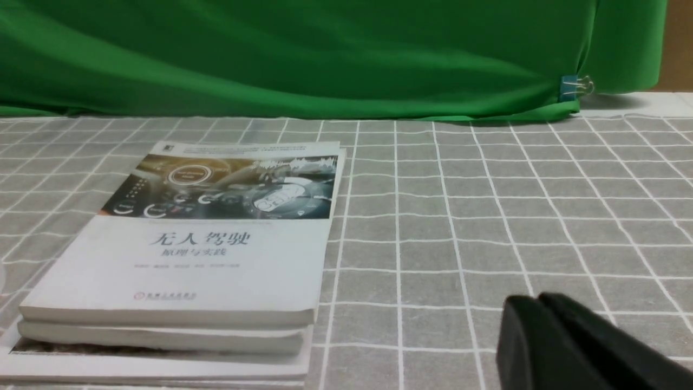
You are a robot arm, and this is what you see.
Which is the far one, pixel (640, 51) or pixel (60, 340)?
pixel (640, 51)
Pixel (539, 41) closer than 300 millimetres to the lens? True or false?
False
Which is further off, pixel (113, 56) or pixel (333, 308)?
pixel (113, 56)
